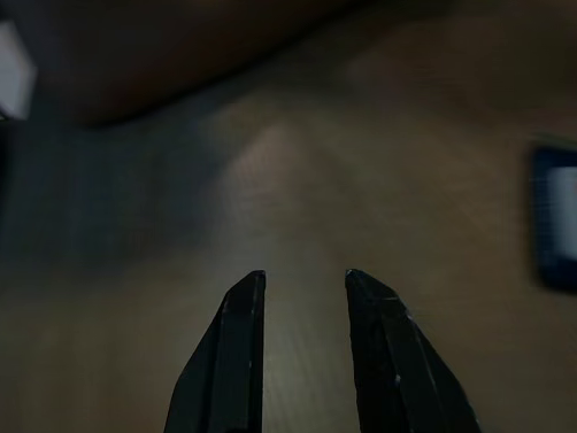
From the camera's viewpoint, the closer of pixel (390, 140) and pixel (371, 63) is pixel (390, 140).
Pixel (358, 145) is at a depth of 23.6 cm.
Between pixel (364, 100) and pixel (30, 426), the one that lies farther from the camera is pixel (364, 100).
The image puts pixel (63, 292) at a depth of 18.9 cm.
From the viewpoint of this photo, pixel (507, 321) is 16.4 cm away.
